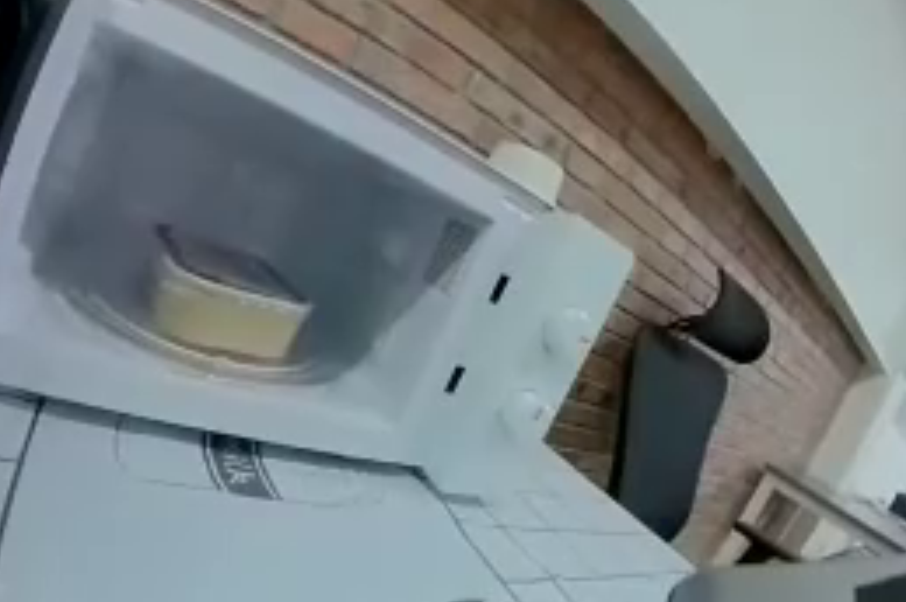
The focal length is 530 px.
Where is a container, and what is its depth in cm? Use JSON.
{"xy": [229, 292], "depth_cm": 34.7}
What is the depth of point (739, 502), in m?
2.061
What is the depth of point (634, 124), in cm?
100.3
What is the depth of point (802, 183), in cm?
117.6
